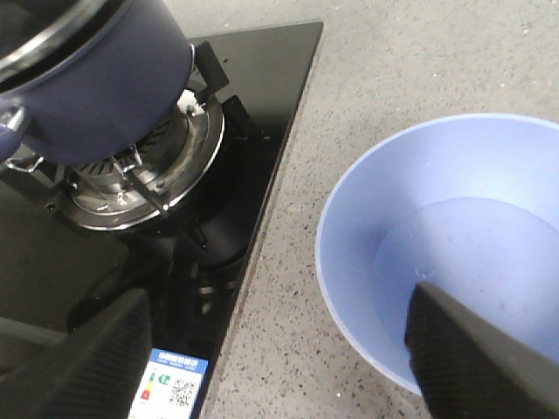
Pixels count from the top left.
Comparing the spot at (488, 331) with the spot at (386, 217), the object at greater depth is the spot at (386, 217).
Comparing the spot at (506, 175) with the spot at (137, 83), the object at greater depth is the spot at (137, 83).
Comparing the spot at (297, 242) with the spot at (491, 275), the object at greater depth is the spot at (297, 242).
The spot at (404, 277) has a depth from the camera of 261 millimeters.
The estimated distance from the spot at (137, 83) to the spot at (491, 275) is 257 millimeters.
Measured in 3D, the distance from the spot at (297, 242) to the spot at (488, 331) is 227 millimeters.
